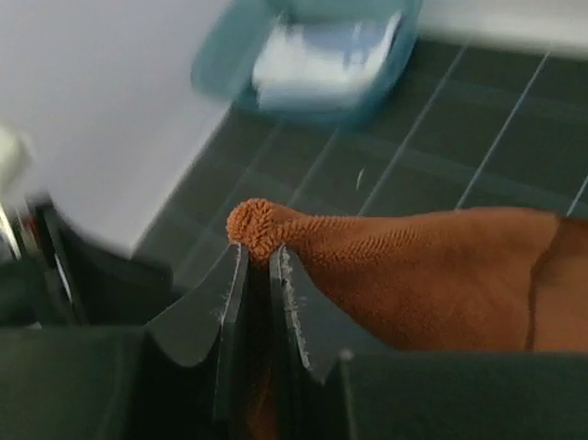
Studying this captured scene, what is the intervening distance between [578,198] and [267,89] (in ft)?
1.435

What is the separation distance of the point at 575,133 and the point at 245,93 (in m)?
0.479

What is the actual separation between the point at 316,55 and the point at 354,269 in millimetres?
636

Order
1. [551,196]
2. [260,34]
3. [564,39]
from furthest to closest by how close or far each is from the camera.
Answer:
1. [260,34]
2. [564,39]
3. [551,196]

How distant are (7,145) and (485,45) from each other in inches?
22.44

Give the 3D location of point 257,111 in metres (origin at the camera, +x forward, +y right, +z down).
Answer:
(0.786, -0.058, -0.169)

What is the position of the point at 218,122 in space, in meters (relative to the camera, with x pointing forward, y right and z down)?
(0.828, -0.126, -0.162)

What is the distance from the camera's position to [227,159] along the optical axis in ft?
2.550

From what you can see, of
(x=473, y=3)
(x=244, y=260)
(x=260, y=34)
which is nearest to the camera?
(x=244, y=260)

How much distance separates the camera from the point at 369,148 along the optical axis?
659 millimetres

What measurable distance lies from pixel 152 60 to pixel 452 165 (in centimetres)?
48.0

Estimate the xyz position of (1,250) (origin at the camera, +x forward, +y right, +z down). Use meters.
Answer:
(0.304, -0.181, 0.019)

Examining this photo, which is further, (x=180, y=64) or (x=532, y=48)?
(x=180, y=64)

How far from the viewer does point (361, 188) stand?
2.096 feet

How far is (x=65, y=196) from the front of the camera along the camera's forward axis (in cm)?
75.9

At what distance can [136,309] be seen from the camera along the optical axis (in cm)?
33.1

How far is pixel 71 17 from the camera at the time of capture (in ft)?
2.179

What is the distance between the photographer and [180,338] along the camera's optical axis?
0.078 m

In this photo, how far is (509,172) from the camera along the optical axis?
556 mm

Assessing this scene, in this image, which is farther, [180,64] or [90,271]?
[180,64]

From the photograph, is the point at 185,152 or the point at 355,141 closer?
the point at 355,141

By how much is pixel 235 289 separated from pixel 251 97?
0.733 metres

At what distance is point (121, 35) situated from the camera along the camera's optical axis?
0.721m
